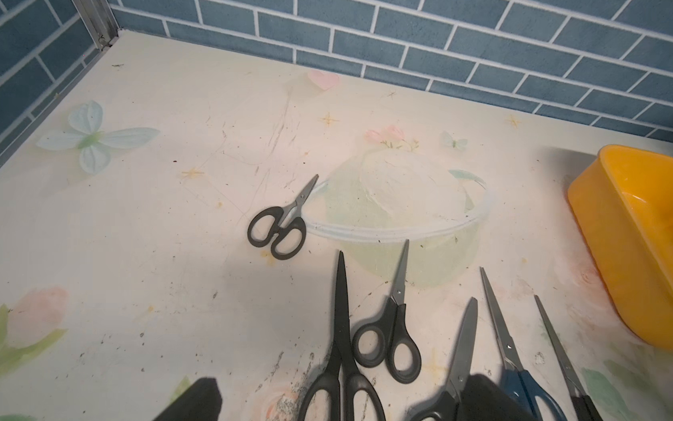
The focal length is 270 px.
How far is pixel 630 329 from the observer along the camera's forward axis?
0.282 m

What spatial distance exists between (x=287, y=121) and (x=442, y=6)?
11.08 inches

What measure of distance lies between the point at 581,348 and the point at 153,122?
54.5 cm

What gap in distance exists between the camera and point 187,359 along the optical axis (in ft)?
0.699

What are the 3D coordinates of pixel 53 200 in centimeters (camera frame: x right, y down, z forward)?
(-28.1, -1.0, 27.3)

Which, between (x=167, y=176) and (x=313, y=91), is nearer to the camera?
(x=167, y=176)

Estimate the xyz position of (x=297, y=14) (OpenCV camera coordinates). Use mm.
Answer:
(-60, -284, 436)

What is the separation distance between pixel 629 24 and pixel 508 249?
1.313 feet

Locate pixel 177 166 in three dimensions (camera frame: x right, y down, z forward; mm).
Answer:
(-182, -46, 314)

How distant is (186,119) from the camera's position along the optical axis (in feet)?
1.168

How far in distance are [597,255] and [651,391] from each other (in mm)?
136

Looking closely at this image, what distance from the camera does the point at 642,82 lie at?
0.479 meters

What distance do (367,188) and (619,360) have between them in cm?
31.6

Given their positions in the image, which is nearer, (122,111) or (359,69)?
(122,111)

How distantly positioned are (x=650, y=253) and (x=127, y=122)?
594mm

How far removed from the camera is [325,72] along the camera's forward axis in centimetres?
46.0

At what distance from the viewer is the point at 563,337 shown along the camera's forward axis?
0.892 feet

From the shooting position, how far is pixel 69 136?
0.318 m

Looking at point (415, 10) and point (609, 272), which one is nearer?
point (609, 272)

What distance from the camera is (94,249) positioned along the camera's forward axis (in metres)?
0.250

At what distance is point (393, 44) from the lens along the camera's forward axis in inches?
17.89

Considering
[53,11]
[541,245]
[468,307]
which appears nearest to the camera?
[468,307]

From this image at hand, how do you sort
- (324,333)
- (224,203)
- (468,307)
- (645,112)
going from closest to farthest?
(324,333) < (468,307) < (224,203) < (645,112)
